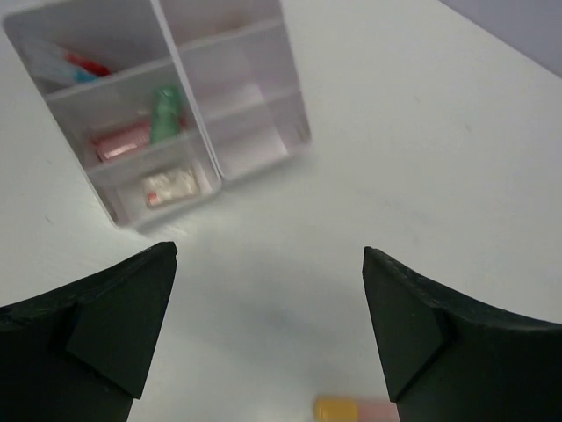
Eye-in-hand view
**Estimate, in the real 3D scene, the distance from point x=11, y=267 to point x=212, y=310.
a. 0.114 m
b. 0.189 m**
b

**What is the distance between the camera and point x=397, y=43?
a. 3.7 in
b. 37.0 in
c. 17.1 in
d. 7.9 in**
c

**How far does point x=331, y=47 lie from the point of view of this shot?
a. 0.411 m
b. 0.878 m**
a

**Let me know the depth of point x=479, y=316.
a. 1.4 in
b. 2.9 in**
b

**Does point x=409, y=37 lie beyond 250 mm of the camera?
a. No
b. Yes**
b

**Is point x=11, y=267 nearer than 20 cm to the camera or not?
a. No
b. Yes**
a

